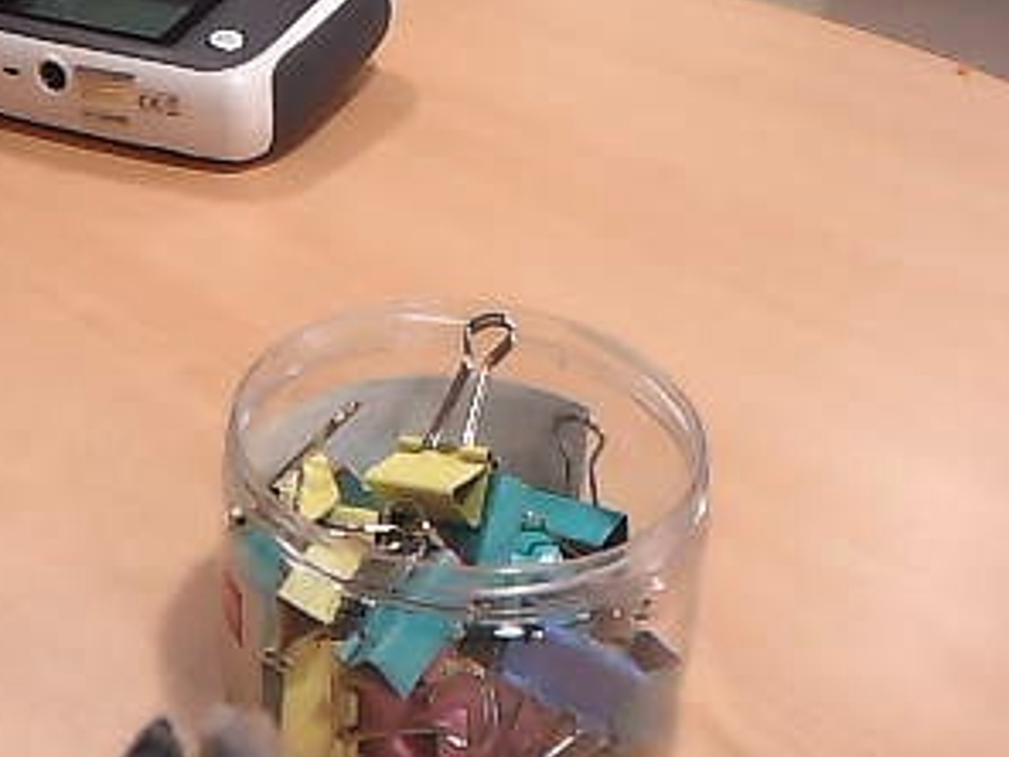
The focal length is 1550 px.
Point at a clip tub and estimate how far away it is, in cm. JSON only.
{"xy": [468, 581], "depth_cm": 27.7}
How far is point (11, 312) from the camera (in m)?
0.48
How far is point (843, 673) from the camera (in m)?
0.34
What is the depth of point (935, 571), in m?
0.38
